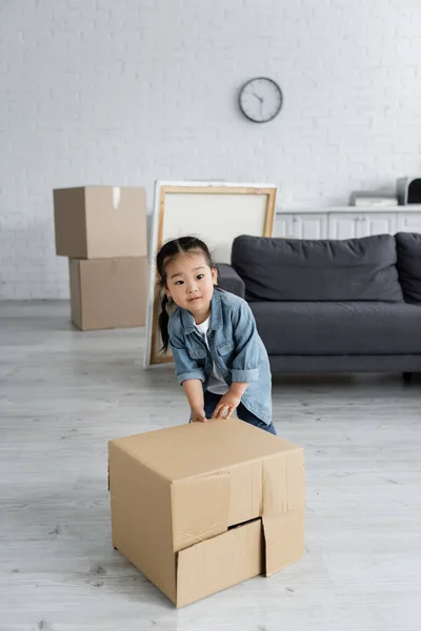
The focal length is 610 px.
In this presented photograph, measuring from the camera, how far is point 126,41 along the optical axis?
16.8 feet

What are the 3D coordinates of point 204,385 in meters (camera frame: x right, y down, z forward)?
(-0.02, 0.20, 1.78)

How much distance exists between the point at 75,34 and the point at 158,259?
429 centimetres

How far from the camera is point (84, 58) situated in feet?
16.9

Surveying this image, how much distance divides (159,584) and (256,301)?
1.78 meters

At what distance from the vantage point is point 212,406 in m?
1.82

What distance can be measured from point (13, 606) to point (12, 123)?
473 centimetres

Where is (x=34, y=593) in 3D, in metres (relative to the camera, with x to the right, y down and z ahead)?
(-0.38, 0.60, 1.32)

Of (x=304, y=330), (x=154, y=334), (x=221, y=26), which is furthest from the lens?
(x=221, y=26)

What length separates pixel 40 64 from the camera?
5164 millimetres

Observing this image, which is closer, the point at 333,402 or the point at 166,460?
the point at 166,460

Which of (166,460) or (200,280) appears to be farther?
(200,280)

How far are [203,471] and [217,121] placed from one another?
4452mm

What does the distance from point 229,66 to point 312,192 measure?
1.28m

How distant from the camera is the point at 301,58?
5172 millimetres

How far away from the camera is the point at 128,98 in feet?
17.0

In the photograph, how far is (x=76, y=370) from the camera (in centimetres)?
316

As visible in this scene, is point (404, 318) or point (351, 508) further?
point (404, 318)

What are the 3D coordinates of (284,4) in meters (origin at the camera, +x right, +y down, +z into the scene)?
(0.62, -2.61, 5.10)

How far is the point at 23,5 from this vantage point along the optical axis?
5.09 metres

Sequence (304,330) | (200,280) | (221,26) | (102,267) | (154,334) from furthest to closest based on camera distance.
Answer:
(221,26)
(102,267)
(154,334)
(304,330)
(200,280)

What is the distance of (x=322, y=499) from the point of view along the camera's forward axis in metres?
1.74

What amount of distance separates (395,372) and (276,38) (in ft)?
11.4
